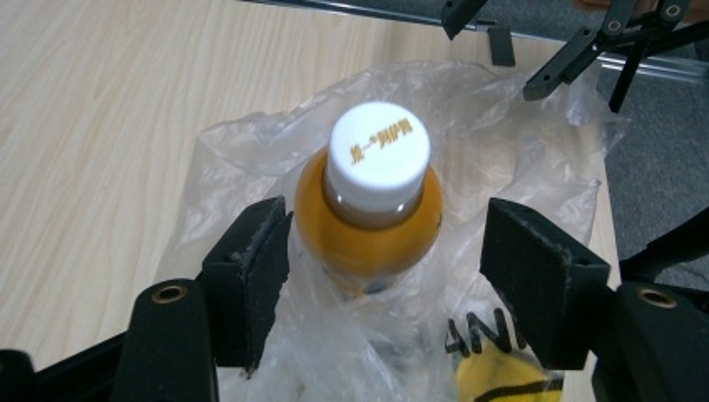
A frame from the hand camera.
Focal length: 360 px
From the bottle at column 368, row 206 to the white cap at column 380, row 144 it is 1.9cm.
